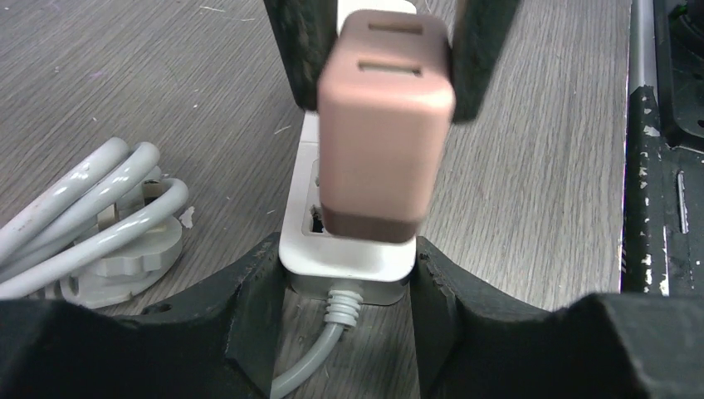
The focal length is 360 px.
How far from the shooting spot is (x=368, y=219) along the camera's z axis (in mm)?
84

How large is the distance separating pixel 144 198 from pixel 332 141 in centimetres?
9.8

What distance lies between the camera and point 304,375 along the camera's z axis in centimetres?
12.4

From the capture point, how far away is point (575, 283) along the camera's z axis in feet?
0.514

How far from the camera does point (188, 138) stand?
18.4 cm

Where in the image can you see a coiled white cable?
(91, 212)

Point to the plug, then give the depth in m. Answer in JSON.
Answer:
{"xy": [386, 125], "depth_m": 0.067}

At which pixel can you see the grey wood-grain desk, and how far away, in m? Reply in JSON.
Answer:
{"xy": [539, 166], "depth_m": 0.187}

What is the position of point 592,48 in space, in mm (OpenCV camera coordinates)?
(161, -103, 238)

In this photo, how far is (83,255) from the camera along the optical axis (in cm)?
11.1

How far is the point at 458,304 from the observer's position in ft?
0.261

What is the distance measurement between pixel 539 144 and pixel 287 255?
15.2 cm

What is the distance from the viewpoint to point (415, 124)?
2.59 inches

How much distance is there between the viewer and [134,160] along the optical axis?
119 millimetres

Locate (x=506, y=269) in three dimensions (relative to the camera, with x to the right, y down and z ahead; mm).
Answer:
(69, 30, 158)

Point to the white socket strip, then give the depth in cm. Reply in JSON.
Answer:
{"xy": [349, 264], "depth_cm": 12.0}

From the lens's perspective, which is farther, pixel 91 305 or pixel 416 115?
pixel 91 305

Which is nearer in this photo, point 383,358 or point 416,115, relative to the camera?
point 416,115

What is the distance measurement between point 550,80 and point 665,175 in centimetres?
8.2

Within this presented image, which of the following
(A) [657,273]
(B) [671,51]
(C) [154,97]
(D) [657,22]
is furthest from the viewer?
(D) [657,22]

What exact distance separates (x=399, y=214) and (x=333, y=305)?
0.059 m
